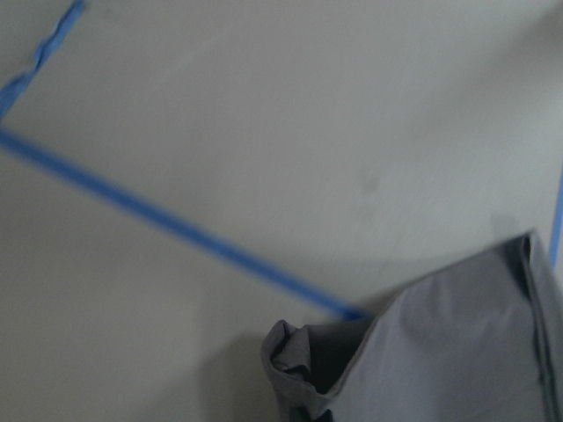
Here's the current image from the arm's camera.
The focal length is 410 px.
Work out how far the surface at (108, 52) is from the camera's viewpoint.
Close to 0.254 meters.
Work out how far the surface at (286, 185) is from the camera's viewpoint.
Close to 0.275 meters.
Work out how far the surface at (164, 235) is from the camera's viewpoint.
Close to 0.242 meters.
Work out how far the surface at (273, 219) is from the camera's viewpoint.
Close to 0.267 meters.
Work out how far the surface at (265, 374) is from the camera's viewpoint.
Close to 0.244 meters.
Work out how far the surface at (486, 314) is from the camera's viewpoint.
Close to 0.306 meters.
